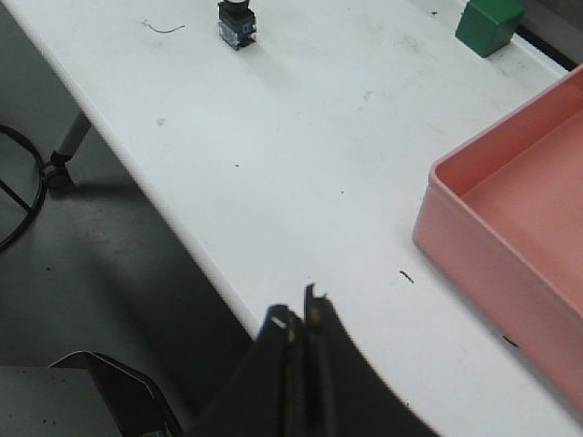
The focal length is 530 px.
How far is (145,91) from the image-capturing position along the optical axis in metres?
0.553

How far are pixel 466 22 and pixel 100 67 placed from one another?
1.356ft

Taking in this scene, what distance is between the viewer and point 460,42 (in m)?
0.625

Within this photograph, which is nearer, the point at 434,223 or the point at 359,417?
the point at 359,417

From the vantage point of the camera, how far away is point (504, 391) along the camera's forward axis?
0.420 m

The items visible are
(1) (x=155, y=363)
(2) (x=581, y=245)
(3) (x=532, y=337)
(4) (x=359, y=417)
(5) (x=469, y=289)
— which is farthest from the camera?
(1) (x=155, y=363)

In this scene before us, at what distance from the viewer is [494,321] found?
44.4cm

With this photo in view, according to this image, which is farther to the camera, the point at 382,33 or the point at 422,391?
the point at 382,33

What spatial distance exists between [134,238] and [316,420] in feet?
4.061

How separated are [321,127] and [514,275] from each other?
0.249 m

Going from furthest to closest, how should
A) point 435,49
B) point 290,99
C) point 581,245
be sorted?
point 435,49 > point 290,99 > point 581,245

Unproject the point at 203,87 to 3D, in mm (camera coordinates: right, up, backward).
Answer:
(-94, 140, -562)

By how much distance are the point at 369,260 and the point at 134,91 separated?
30.0cm

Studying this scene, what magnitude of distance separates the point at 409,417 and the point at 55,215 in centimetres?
135.0

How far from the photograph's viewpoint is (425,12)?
2.135ft

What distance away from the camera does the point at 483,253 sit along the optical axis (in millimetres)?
399

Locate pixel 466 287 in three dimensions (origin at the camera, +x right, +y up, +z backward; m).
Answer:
(0.147, -0.057, -0.447)

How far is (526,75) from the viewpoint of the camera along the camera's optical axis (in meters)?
0.602

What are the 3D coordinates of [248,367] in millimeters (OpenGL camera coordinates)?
(-7, -24, -86)

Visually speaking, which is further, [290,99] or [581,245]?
[290,99]

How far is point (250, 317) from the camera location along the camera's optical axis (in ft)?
1.434

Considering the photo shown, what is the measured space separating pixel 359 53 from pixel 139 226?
2.752 ft

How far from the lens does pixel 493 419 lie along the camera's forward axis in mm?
409
